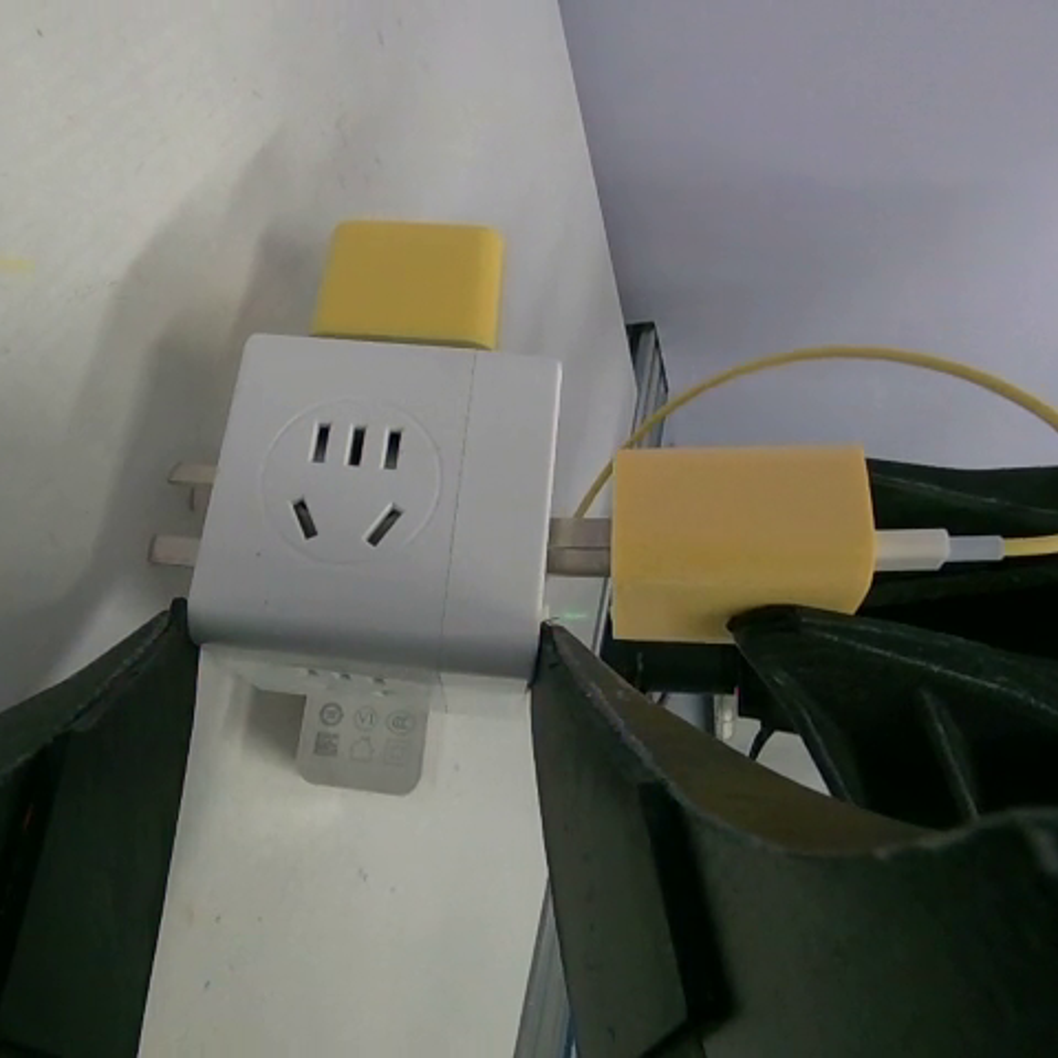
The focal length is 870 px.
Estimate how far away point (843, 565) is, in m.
0.141
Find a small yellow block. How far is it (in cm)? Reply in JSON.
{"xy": [422, 285], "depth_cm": 17.7}
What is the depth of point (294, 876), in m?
0.223
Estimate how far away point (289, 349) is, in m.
0.160
